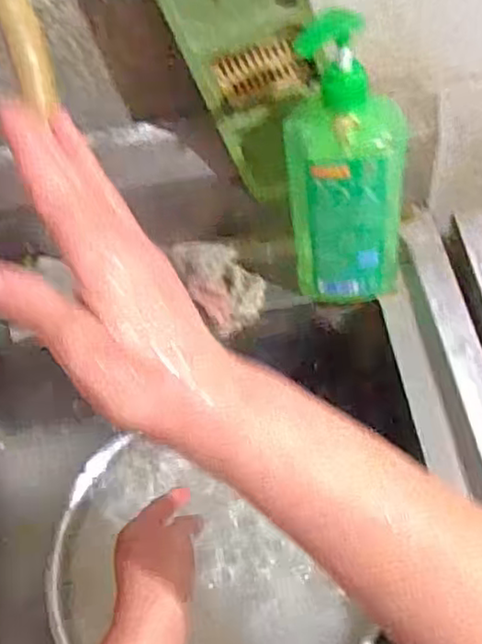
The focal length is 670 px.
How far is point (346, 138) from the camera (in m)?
0.518
